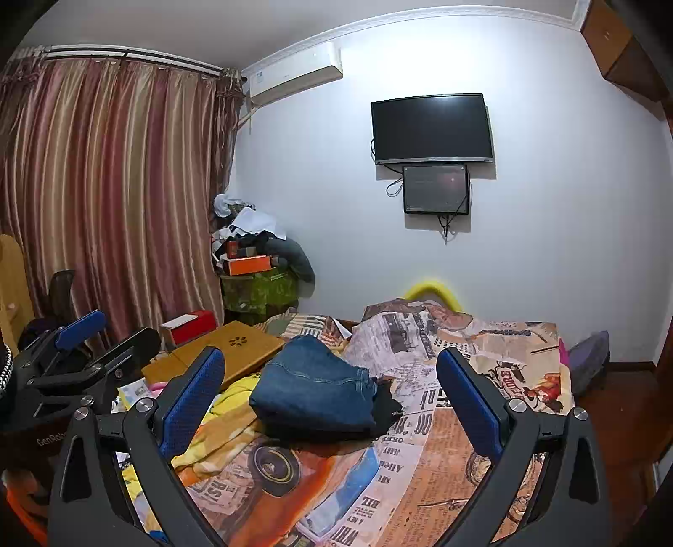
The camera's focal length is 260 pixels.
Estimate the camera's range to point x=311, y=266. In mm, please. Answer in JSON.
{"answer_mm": 1974}

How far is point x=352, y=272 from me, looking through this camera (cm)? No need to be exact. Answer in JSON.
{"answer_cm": 182}

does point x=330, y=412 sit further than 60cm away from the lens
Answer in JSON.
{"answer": false}

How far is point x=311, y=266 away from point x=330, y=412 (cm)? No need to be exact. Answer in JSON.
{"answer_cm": 159}

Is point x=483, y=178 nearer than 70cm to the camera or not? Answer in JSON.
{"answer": false}

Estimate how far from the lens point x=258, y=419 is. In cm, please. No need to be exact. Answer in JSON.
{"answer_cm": 52}

